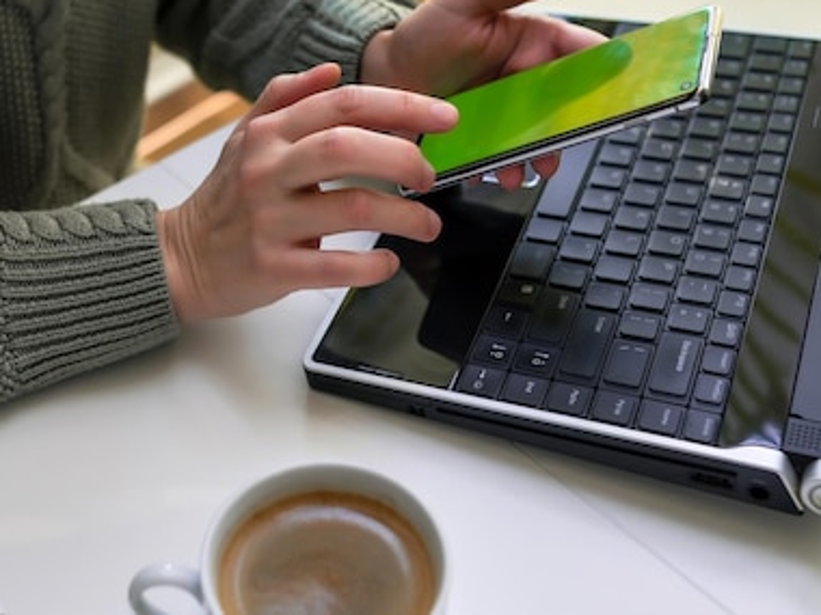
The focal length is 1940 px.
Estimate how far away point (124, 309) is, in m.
1.064
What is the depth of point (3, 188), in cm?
136.0
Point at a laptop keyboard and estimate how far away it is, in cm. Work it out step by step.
Location: (649, 257)
Endpoints: (549, 408), (796, 42)
Size in pixels = √((796 − 549)² + (408 − 42)²) = 442 px
Physical size ≈ 24.0 cm
Distance = focal length × physical size ÷ size in pixels = 1940 × 24.0 ÷ 442 = 105.3 cm
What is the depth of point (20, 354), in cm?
104.8
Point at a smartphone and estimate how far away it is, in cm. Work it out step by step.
Location: (580, 96)
Endpoints: (424, 156), (718, 42)
Size in pixels = √((718 − 424)² + (156 − 42)²) = 315 px
Physical size ≈ 16.9 cm
Distance = focal length × physical size ÷ size in pixels = 1940 × 16.9 ÷ 315 = 104.1 cm
